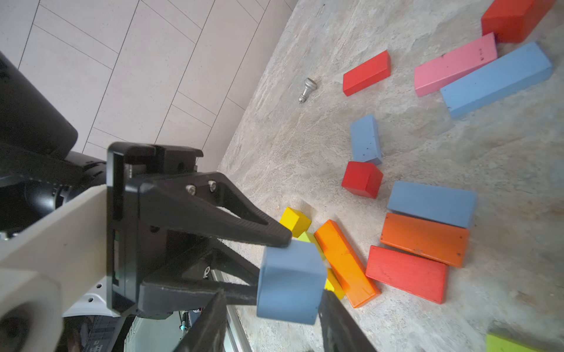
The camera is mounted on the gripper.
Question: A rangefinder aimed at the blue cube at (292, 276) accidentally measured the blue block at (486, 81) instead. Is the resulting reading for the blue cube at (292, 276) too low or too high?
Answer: too high

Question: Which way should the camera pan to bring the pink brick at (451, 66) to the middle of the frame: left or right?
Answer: right

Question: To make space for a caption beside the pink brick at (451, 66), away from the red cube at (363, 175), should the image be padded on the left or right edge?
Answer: right

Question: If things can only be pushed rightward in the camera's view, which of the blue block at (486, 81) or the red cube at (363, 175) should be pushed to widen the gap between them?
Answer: the blue block

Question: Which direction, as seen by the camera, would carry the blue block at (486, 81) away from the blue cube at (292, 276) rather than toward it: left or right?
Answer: right

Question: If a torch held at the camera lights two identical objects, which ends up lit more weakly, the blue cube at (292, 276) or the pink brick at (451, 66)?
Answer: the pink brick

